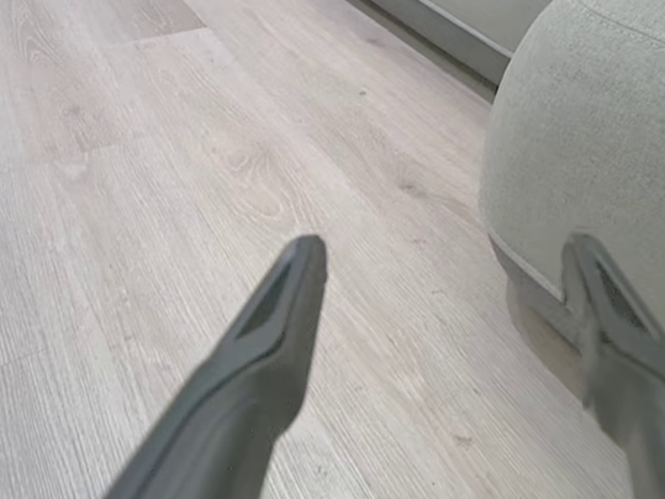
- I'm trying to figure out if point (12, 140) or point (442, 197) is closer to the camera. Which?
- Point (442, 197)
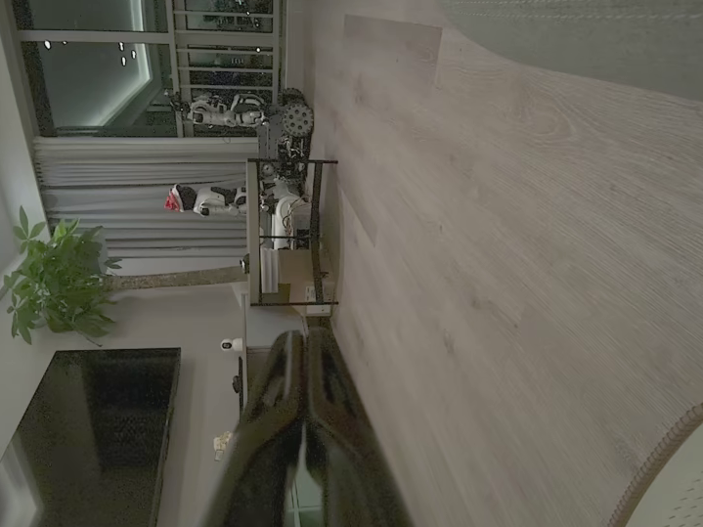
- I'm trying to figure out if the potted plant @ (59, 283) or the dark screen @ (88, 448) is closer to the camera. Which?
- The dark screen
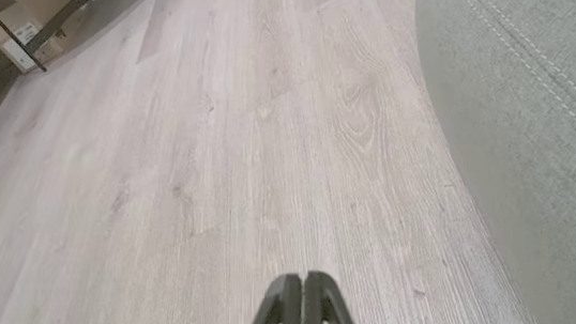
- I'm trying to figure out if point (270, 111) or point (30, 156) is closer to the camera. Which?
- Point (270, 111)
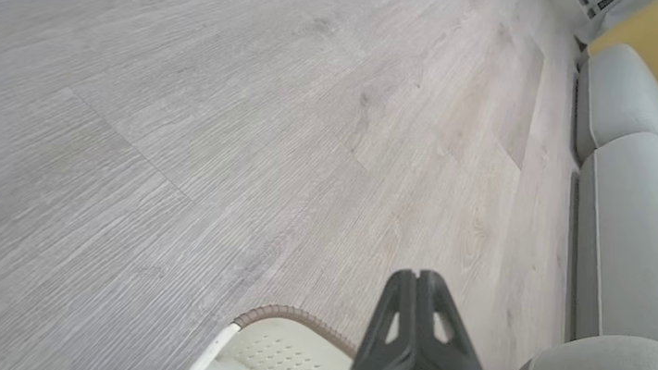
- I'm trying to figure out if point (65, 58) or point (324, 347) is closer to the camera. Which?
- Point (324, 347)
